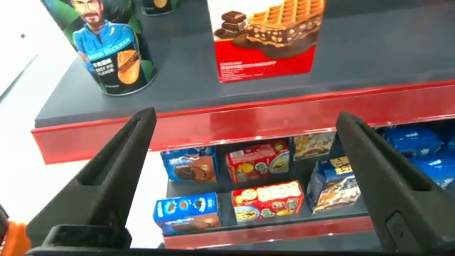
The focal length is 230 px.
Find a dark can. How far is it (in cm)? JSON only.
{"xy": [98, 24], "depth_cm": 19.1}
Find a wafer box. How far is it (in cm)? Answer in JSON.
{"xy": [266, 29], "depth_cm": 19.6}
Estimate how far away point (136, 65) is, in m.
0.23
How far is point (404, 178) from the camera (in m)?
0.09
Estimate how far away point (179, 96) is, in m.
0.23
